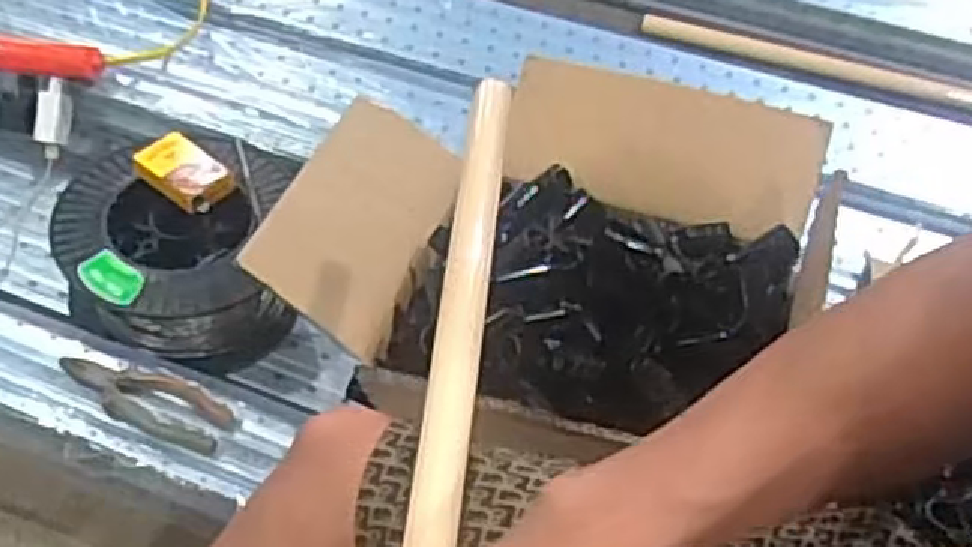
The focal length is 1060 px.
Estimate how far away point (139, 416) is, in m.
0.92
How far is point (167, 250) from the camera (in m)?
1.01
